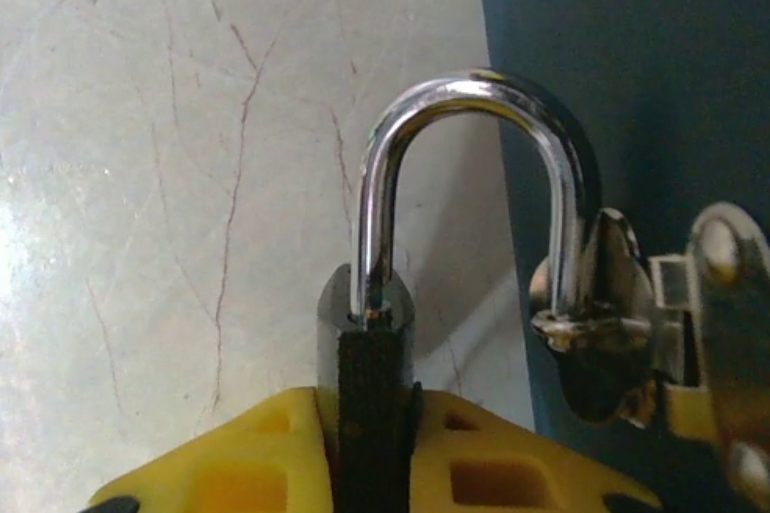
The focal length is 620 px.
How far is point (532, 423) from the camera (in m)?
0.11
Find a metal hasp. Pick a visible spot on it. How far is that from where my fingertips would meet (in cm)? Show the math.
Where the fingertips would meet: pixel (368, 432), depth ≈ 9.3 cm
Metal hasp: pixel (695, 338), depth ≈ 5.7 cm
Forward = object depth − fingertip depth = 5.7 − 9.3 = -3.6 cm
Right of the fingertips ≈ 3.0 cm
Down from the fingertips ≈ -2.2 cm
Total distance = √(forward² + right² + down²) = √((-3.6)² + 3.0² + (-2.2)²) = 5.2 cm
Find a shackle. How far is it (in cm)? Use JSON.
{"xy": [476, 89], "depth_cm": 7.0}
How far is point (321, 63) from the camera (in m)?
0.11
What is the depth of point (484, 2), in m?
0.11
